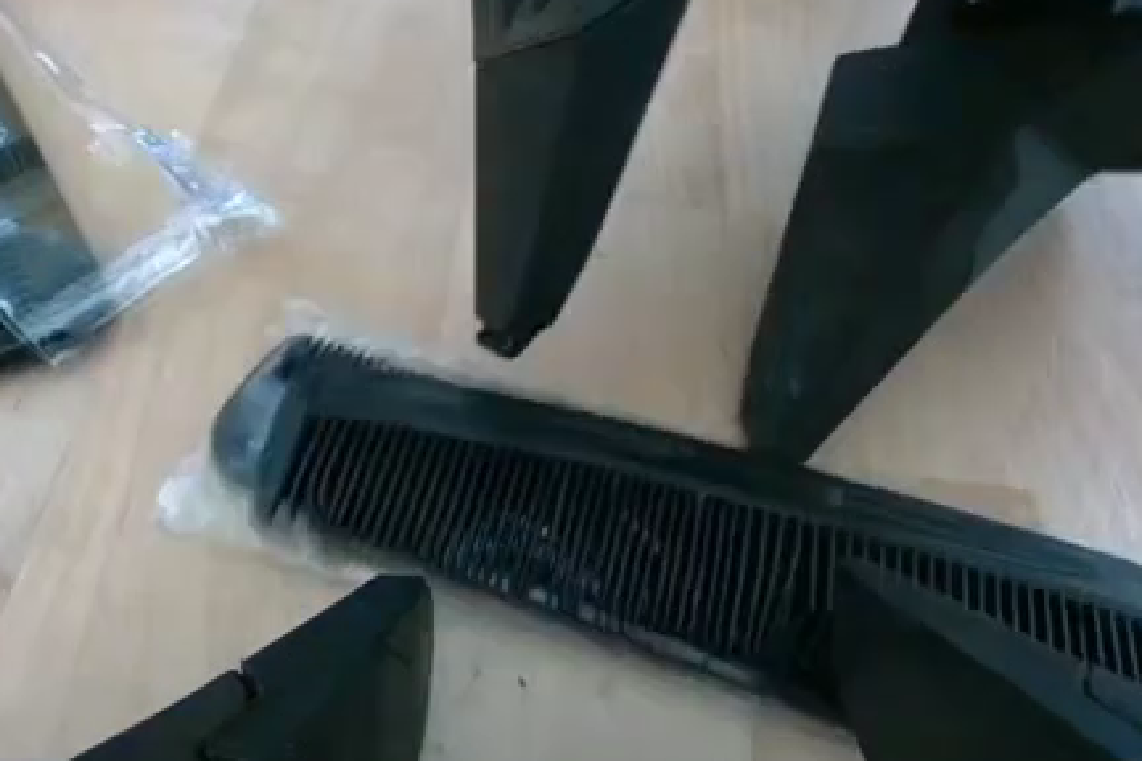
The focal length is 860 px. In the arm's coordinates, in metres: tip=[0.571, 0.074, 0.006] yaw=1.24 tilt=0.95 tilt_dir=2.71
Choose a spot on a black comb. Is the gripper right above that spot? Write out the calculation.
Black comb: pixel (672, 540)
Spot straight below the gripper: (625, 589)
Gap right in the picture ≈ 0.004 m
Gap up in the picture ≈ 0.003 m
Picture right, in the arm's axes = (cos(yaw), sin(yaw)) = (cos(1.24), sin(1.24)) = (0.325, 0.946)
Picture up, in the arm's axes = (-sin(yaw), cos(yaw)) = (-0.946, 0.325)
Move = gap right × picture right + gap up × picture up = 0.004 × (0.325, 0.946) + 0.003 × (-0.946, 0.325) = (-0.002, 0.005) m
Goal = tip + move = (0.571, 0.074) + (-0.002, 0.005) = (0.569, 0.079) m
Length of the move = √((-0.002)² + 0.005²) = 0.005 m
Lined up (within 0.02 m)? 0.005 < 0.02, so yes
